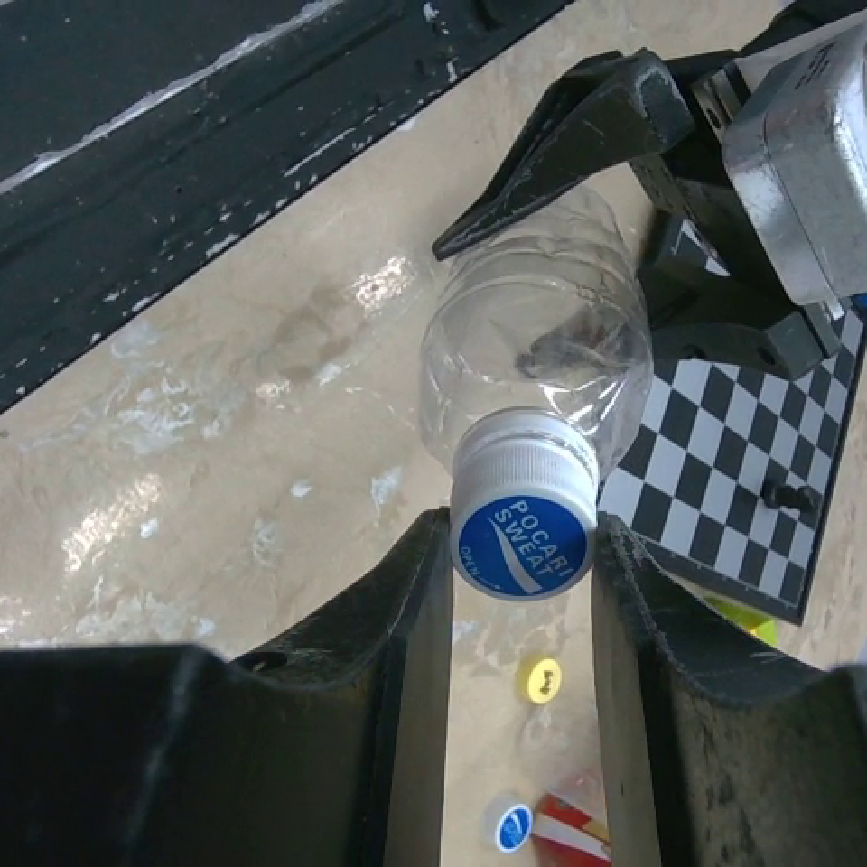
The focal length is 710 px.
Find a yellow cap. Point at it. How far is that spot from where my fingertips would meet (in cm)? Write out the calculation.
Where the fingertips would meet: at (524, 530), depth ~ 14.9 cm
Yellow cap: at (542, 672), depth ~ 45.3 cm
Ahead = object depth - fingertip depth = 45.3 - 14.9 = 30.4 cm
Right of the fingertips ~ 0.9 cm
Down from the fingertips ~ 12.8 cm
Total distance = sqrt(ahead**2 + right**2 + down**2) = sqrt(30.4**2 + 0.9**2 + 12.8**2) = 33.0 cm
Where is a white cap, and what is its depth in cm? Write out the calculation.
Pixel: (526, 474)
Opposite edges: (519, 599), (529, 410)
Span in the image = sqrt((529 - 519)**2 + (599 - 410)**2) = 189 px
Real span ~ 3.9 cm
Depth = focal length * real span / span in the image = 710 * 3.9 / 189 = 14.7 cm
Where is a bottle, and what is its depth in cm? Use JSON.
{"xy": [535, 351], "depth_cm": 17.1}
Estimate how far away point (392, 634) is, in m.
0.08
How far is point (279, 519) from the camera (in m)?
0.35
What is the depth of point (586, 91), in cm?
22.8
